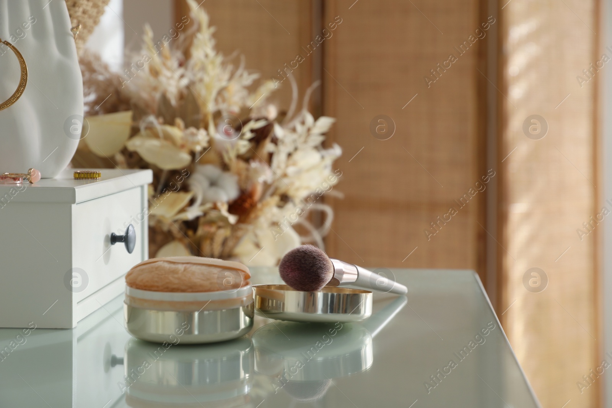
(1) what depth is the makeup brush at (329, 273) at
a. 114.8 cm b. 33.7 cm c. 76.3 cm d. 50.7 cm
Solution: d. 50.7 cm
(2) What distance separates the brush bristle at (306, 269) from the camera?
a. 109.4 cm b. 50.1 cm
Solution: b. 50.1 cm
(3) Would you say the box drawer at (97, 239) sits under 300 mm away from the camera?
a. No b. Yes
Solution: a. No
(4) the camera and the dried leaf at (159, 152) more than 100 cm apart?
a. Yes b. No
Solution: b. No
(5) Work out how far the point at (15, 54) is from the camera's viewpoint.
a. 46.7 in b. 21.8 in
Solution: b. 21.8 in
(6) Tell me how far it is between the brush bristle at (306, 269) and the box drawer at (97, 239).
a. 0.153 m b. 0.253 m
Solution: a. 0.153 m
